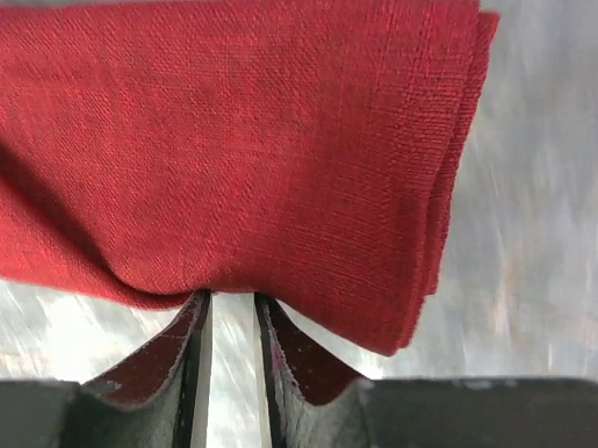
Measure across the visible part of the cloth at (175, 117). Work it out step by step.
True size ≈ 9.3 cm
Edge pixels: (163, 305), (183, 1)
Size in the image = √((183 − 163)² + (305 − 1)²) = 305 px
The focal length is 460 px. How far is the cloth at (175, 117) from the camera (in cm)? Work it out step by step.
Distance from the camera = focal length × true size ÷ size in the image = 460 × 9.3 ÷ 305 = 14.0 cm
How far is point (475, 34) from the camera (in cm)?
9.9
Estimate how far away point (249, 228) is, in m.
0.128
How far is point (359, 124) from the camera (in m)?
0.110
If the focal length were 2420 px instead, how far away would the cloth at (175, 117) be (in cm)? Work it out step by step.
Distance from the camera = focal length × true size ÷ size in the image = 2420 × 9.3 ÷ 305 = 73.8 cm
